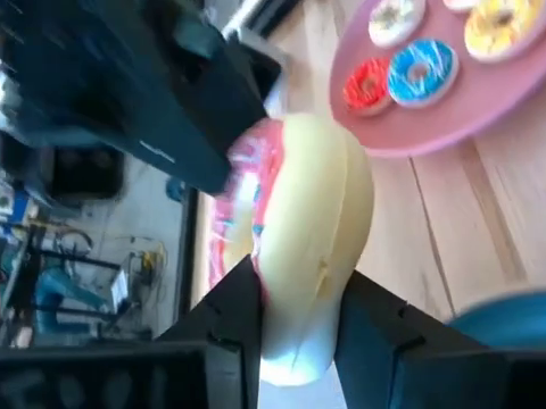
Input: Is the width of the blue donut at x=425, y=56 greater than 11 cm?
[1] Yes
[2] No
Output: 2
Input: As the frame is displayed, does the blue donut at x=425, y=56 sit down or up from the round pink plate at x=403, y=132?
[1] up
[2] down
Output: 1
